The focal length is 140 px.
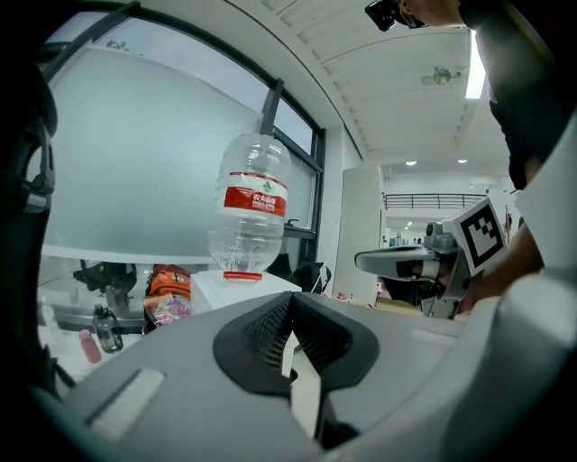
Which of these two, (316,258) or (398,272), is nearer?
(398,272)

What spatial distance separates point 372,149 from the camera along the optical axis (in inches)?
83.60

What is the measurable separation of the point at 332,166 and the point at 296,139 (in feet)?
1.692

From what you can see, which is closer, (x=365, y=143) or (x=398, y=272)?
(x=398, y=272)

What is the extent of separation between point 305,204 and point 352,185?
535 mm

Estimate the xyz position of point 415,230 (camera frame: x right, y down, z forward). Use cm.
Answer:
(438.4, 6.1, 382.2)

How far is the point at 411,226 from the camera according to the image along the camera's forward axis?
3.915 m

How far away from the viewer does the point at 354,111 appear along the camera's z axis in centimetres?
142.3

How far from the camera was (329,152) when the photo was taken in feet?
4.987

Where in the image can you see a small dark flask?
[106,326]

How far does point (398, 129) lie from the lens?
4.897 ft

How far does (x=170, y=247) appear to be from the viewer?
0.575m

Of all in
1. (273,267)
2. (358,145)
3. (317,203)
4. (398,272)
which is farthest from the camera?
(358,145)

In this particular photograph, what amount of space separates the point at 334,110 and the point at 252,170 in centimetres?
168.9

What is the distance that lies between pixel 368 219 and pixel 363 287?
0.637 meters

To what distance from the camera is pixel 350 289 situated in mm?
1191

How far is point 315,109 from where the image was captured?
1282 mm

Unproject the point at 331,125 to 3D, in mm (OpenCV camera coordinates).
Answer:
(533, -1368, 1511)
